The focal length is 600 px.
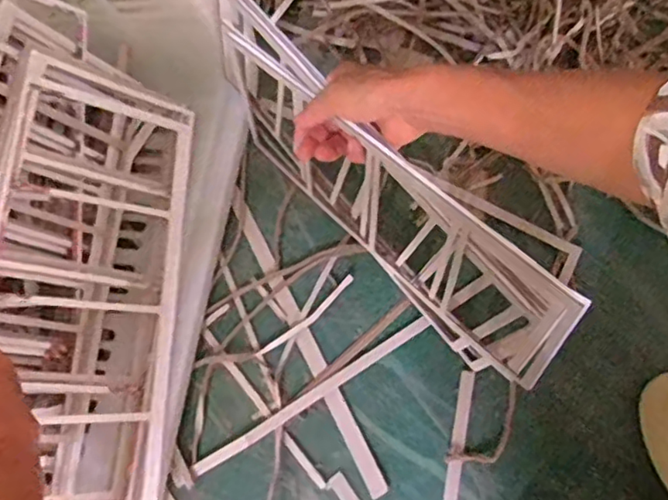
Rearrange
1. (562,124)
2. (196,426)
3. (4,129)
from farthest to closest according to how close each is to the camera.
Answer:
1. (196,426)
2. (4,129)
3. (562,124)

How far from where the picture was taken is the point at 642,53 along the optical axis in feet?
2.155

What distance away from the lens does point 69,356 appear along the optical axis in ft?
1.923

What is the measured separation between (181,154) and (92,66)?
126 mm

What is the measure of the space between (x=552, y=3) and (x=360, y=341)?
0.423 meters

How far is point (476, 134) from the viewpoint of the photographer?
0.393 m

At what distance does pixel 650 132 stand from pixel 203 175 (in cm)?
47.3

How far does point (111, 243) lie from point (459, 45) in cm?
44.3

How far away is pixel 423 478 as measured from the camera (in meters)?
0.568

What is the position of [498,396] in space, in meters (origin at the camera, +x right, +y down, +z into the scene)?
(0.160, 0.142, 0.583)

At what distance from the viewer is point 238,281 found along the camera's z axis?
63.8 cm

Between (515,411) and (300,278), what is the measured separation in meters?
0.249

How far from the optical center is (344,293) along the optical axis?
621mm

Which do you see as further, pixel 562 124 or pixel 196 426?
pixel 196 426

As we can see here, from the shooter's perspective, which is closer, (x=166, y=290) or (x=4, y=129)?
(x=4, y=129)

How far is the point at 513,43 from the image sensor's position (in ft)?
2.093

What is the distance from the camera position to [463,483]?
22.13 inches

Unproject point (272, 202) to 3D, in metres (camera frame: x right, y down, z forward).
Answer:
(-0.068, -0.054, 0.673)

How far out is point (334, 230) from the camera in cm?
63.6

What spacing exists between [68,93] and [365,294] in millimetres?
345

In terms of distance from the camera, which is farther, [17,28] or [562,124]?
[17,28]

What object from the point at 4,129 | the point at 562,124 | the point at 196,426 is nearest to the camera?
the point at 562,124

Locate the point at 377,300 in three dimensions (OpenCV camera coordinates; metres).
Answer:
(0.045, 0.051, 0.617)
